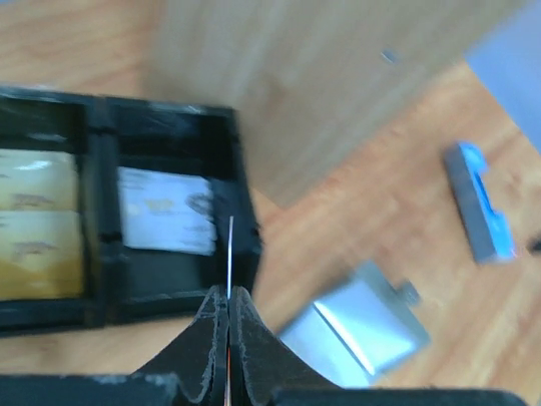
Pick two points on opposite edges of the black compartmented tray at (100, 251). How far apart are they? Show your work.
Real size ~ 18.2 cm
Opposite edges: (31, 89), (31, 332)
Size in pixels = 332 - 89 = 243 px
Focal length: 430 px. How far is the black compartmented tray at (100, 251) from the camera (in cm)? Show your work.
Distance = focal length * real size / size in pixels = 430 * 18.2 / 243 = 32.2 cm
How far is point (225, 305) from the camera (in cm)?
12.5
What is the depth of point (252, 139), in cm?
41.6
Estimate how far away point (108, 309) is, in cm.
32.6
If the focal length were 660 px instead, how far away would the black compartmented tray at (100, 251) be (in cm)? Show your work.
Distance = focal length * real size / size in pixels = 660 * 18.2 / 243 = 49.4 cm
